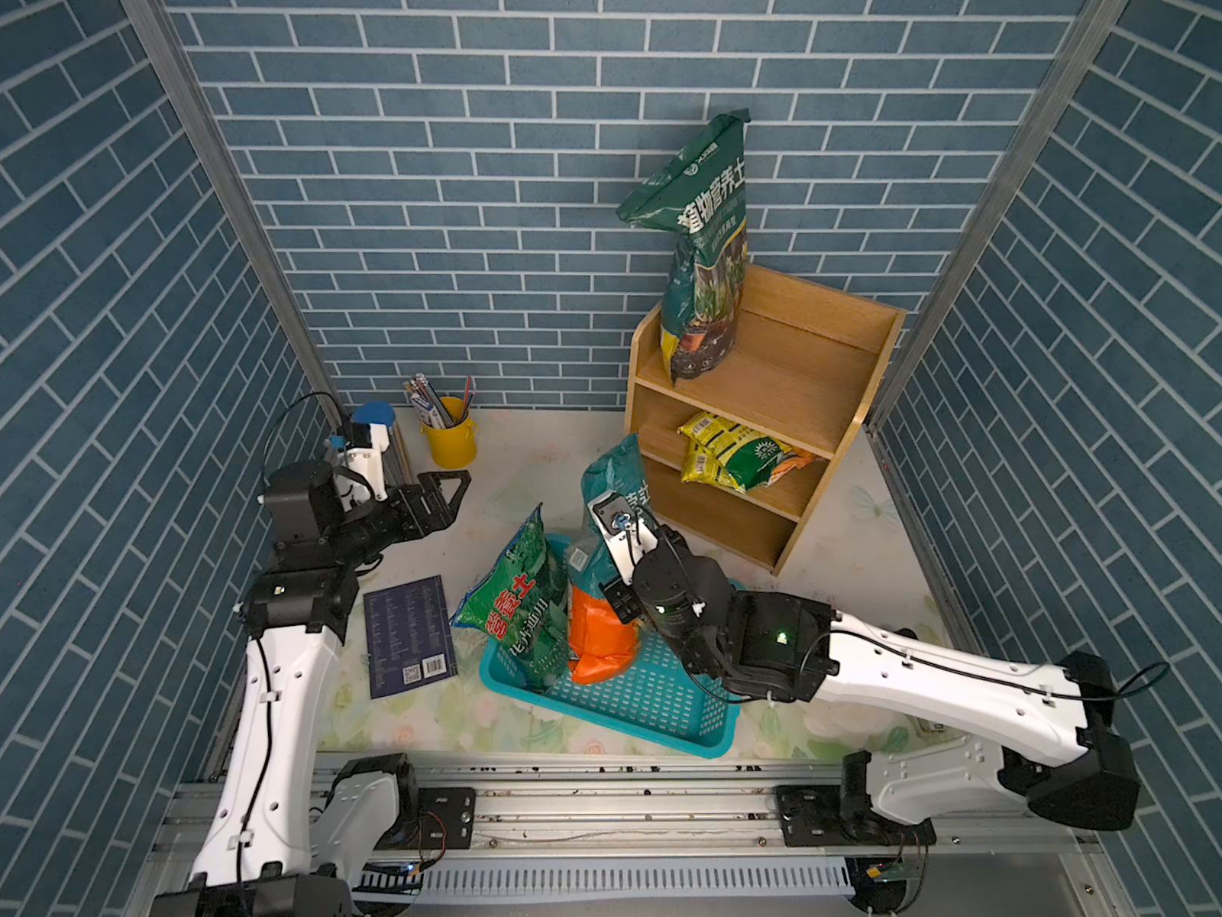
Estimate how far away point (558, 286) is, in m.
1.016
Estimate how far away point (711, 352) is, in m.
0.788
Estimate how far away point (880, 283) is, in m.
1.020
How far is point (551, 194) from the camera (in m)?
0.893
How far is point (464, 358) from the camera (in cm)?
114.8
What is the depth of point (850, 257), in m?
0.983
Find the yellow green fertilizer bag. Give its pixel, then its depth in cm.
(714, 449), 89.1 cm
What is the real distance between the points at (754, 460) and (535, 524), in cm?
36.0
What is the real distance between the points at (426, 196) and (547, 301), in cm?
26.6
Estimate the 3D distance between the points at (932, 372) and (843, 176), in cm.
43.5
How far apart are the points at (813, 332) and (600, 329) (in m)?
0.390
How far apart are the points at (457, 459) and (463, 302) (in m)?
0.302
